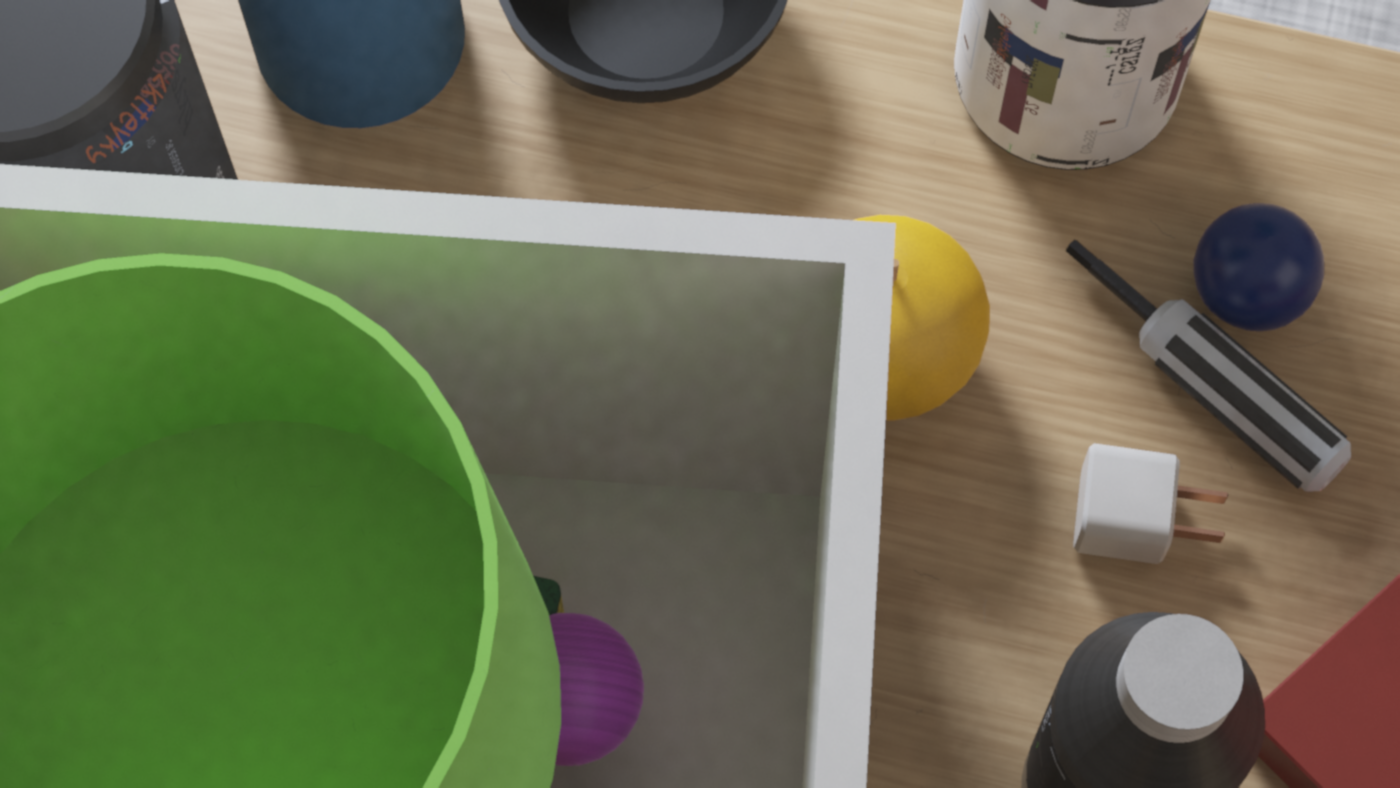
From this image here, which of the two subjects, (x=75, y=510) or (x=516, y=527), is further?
(x=516, y=527)

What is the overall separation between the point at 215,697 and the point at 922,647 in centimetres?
23.0

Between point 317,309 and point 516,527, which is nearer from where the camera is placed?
point 317,309

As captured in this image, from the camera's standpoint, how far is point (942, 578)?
2.679ft

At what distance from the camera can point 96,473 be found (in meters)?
0.70

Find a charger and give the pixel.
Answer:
(1134, 505)

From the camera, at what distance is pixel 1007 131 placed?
0.86 meters

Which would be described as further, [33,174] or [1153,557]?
[1153,557]

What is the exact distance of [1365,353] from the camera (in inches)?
33.25

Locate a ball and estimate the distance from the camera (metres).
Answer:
(1258, 267), 0.815 metres

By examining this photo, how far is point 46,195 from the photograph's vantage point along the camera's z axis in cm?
67.7

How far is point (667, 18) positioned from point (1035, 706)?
0.846 feet

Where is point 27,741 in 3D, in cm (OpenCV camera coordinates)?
(-16.9, 8.7, 67.7)

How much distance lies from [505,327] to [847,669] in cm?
15.1

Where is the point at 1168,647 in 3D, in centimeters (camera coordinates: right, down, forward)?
(11.8, 6.4, 68.0)

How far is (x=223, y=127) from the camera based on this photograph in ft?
2.88

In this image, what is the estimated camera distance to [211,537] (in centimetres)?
69.2

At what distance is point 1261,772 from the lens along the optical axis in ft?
2.60

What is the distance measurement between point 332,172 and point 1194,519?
29.5cm
